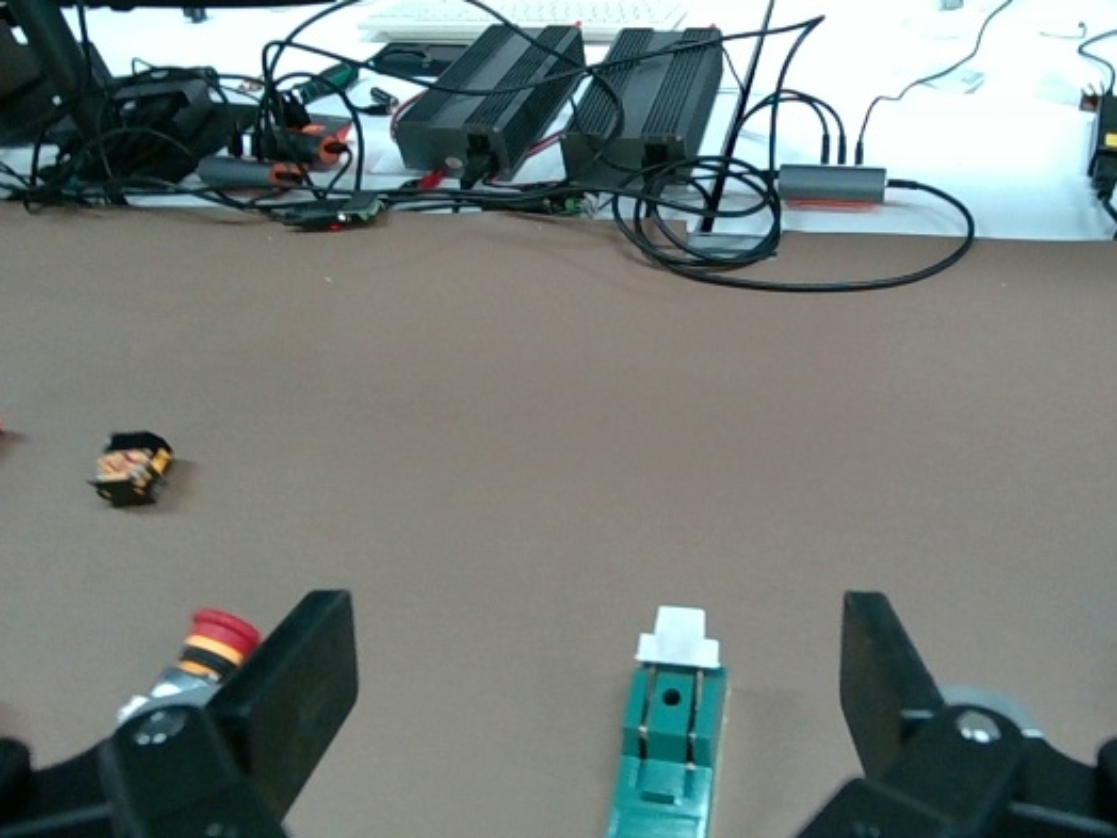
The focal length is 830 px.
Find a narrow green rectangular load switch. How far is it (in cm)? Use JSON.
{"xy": [672, 726], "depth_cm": 36.9}
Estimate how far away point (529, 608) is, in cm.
47.2
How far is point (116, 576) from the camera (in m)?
0.512
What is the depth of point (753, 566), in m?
0.480
